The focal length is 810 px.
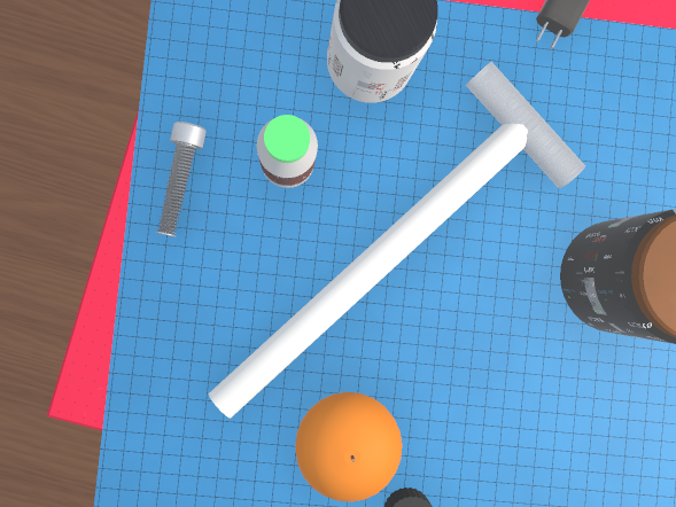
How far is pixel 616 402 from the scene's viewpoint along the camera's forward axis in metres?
0.646

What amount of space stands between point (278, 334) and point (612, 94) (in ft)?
1.083

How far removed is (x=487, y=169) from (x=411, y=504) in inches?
10.21

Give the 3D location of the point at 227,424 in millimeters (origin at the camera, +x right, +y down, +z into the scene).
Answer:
(-85, 132, 627)

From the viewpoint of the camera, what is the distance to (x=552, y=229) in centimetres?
64.7

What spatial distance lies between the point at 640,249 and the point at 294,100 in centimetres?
28.5

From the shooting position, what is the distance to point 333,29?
543 millimetres

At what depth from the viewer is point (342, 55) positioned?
1.802 feet

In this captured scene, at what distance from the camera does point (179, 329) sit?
62.7 centimetres

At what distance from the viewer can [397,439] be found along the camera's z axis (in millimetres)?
582

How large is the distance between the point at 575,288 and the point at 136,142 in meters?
0.354

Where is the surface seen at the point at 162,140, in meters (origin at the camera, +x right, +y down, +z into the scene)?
(-0.136, -0.088, 0.630)

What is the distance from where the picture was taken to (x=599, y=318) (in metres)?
0.590

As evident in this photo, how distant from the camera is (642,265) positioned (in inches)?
19.78

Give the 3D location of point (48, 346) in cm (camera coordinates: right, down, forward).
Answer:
(-52.7, 17.0, 148.7)

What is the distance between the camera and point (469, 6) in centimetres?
64.8
